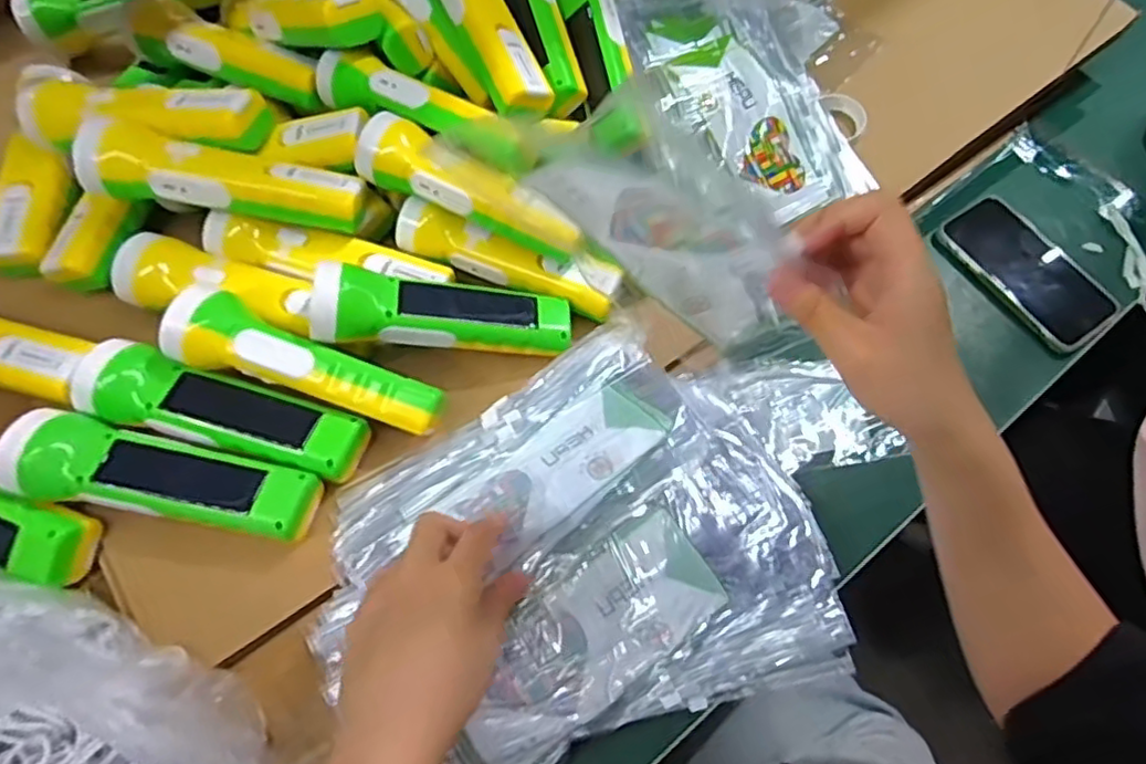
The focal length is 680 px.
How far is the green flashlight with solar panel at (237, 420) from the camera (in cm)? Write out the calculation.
Edges: (76, 370), (364, 448)
Physical span parallel to the image plane ≈ 18.9 cm
Span in pixels = sqrt((364 - 76)^2 + (448 - 370)^2) = 298 px
Depth = focal length * physical span / span in pixels = 680 * 18.9 / 298 = 43.1 cm
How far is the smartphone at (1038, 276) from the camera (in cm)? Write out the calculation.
Edges: (960, 213), (1096, 334)
Physical span parallel to the image plane ≈ 15.6 cm
Span in pixels = sqrt((1096 - 960)^2 + (334 - 213)^2) = 182 px
Depth = focal length * physical span / span in pixels = 680 * 15.6 / 182 = 58.3 cm
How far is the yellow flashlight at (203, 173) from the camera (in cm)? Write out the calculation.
Edges: (70, 148), (367, 211)
Physical span parallel to the image plane ≈ 20.5 cm
Span in pixels = sqrt((367 - 70)^2 + (211 - 148)^2) = 304 px
Depth = focal length * physical span / span in pixels = 680 * 20.5 / 304 = 45.9 cm
